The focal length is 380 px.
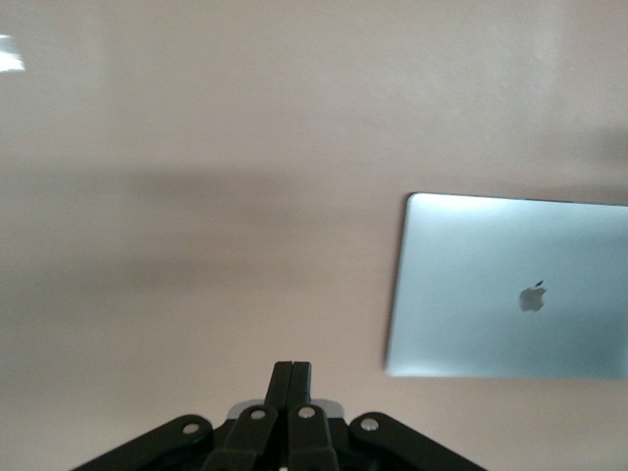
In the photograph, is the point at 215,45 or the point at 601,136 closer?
the point at 215,45

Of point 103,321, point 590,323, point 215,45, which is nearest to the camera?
point 215,45

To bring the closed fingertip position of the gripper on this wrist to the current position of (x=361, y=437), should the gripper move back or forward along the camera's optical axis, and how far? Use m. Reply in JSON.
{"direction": "back", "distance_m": 0.060}

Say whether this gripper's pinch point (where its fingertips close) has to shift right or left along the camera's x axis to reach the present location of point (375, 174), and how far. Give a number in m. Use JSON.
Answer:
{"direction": "right", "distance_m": 0.069}

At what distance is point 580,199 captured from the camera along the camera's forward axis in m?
0.399

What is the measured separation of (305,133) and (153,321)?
0.257m

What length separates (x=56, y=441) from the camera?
44.6 cm

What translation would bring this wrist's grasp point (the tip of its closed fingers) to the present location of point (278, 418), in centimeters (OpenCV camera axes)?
(-0.2, -0.6, -4.5)

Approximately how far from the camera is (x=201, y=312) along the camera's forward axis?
0.411 meters

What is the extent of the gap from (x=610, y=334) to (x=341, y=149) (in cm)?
38.4

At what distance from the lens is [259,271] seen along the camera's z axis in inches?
15.81

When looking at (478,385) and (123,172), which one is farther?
(478,385)

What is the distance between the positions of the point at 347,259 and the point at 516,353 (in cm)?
23.4

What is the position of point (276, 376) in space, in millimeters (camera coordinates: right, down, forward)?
(-16, 53, 146)

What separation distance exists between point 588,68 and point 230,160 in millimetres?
356

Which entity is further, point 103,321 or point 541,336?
point 541,336

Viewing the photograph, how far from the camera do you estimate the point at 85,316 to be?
405mm

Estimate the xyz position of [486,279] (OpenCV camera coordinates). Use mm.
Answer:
(184, 43, 413)

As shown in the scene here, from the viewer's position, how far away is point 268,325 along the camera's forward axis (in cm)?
41.9

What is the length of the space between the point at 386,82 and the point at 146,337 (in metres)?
0.363

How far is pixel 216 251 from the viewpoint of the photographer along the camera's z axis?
1.290ft

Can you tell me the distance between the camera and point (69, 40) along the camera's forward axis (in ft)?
1.091

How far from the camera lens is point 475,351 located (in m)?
0.438

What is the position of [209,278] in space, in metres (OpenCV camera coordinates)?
(-0.113, 0.040, 0.401)

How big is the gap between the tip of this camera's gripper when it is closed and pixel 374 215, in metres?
0.253

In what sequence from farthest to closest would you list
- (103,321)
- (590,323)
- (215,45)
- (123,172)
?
(590,323), (103,321), (123,172), (215,45)
